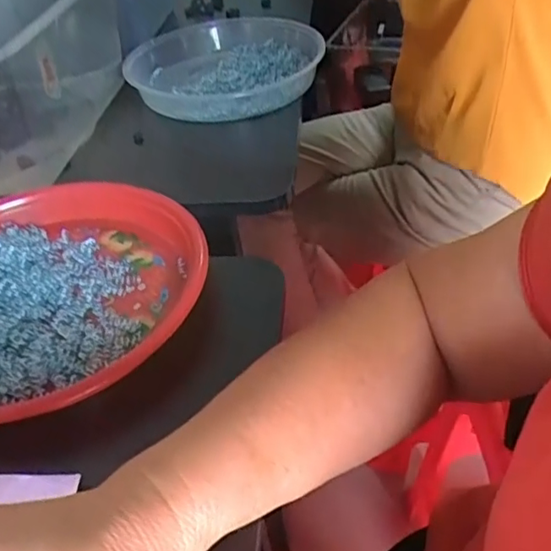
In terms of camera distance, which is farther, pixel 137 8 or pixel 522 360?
pixel 137 8

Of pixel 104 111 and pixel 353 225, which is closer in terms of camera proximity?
pixel 104 111

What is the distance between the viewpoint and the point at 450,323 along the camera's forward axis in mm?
309

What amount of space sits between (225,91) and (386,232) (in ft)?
0.974

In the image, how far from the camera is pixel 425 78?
0.845m

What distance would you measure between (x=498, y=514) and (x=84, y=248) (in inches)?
13.53

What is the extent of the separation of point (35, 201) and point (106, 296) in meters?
0.134

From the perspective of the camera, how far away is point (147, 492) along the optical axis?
0.218 m

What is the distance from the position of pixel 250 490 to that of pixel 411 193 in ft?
1.908

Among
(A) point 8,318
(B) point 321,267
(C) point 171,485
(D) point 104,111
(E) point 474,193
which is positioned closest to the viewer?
(C) point 171,485

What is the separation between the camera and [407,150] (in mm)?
840

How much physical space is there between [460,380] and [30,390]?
0.855ft

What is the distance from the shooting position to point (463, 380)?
336mm

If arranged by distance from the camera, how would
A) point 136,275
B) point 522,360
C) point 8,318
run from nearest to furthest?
point 522,360
point 8,318
point 136,275

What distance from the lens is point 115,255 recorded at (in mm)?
458

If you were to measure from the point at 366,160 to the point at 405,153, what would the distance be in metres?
0.057

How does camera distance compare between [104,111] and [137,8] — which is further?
[137,8]

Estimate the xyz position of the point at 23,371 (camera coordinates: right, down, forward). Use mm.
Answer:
(-158, 60, 362)

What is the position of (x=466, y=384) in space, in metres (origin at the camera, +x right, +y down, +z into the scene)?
(0.113, 0.064, 0.340)

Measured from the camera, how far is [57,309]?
1.339ft

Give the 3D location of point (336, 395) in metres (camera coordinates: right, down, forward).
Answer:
(0.030, 0.060, 0.286)

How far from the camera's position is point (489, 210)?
0.741 metres

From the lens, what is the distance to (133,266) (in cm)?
44.5
